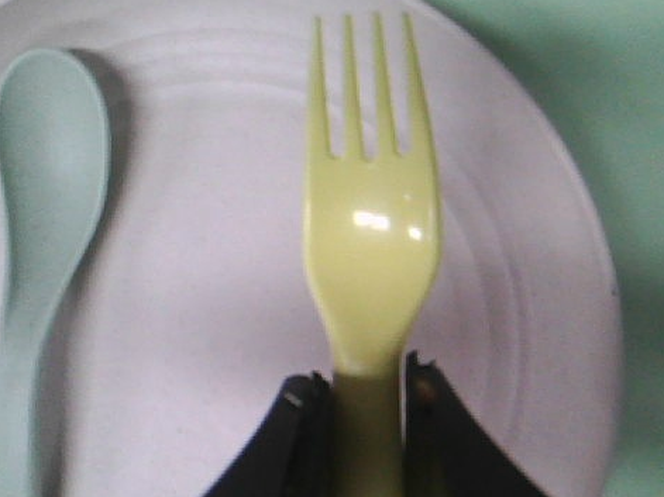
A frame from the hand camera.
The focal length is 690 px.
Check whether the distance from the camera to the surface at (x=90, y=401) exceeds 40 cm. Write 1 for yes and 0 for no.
0
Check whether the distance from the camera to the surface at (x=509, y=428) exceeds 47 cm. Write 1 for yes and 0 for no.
0
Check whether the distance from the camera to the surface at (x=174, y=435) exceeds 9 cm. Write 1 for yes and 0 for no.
1
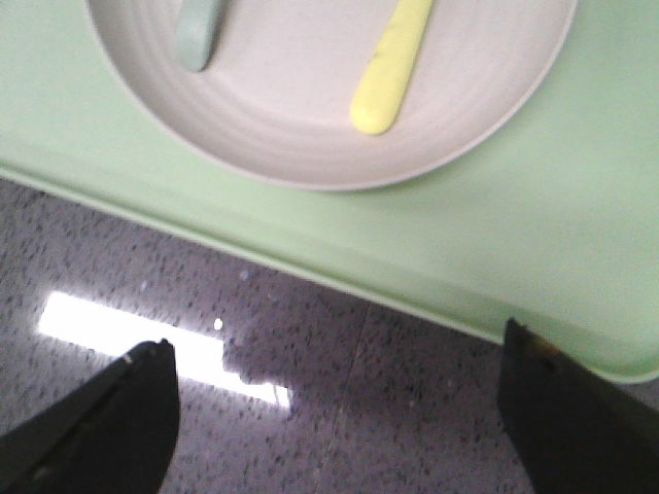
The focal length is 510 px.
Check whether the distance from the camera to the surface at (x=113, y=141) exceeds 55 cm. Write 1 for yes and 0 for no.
0
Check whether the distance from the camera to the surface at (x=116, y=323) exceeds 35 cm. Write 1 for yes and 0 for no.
0
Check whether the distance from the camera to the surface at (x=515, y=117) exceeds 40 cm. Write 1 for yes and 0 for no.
0
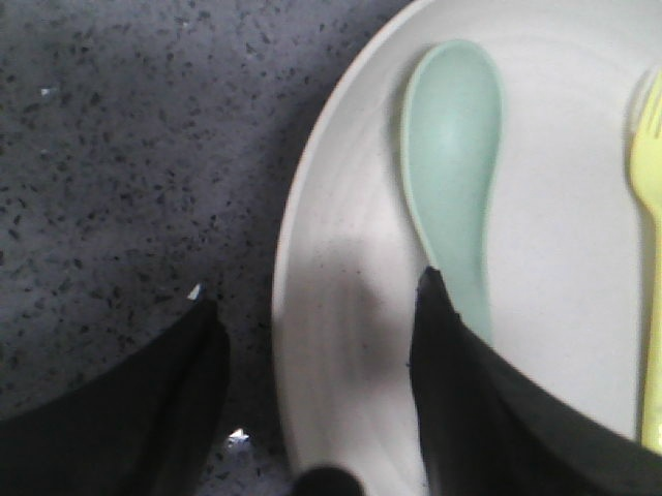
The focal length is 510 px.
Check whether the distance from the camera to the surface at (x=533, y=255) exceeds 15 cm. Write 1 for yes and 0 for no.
1
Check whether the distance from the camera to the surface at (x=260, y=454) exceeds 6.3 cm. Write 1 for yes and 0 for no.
1
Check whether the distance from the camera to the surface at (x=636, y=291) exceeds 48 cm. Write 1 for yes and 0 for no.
0
